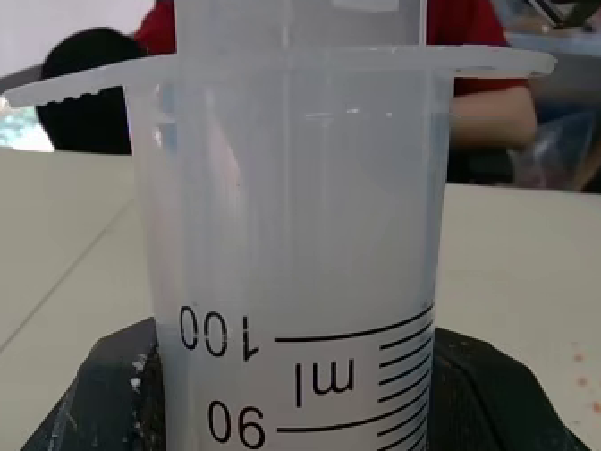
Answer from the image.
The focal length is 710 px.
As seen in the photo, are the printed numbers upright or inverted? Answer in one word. Inverted
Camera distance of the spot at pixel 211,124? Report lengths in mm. Close to 71 millimetres.
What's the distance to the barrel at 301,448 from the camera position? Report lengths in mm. 75 millimetres, roughly.
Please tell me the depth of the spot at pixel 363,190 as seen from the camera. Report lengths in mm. Close to 72 millimetres.
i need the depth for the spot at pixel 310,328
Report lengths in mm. I'd say 72 millimetres.
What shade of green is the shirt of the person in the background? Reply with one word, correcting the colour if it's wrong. Red
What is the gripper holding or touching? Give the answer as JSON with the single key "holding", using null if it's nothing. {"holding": "translucent plastic syringe"}
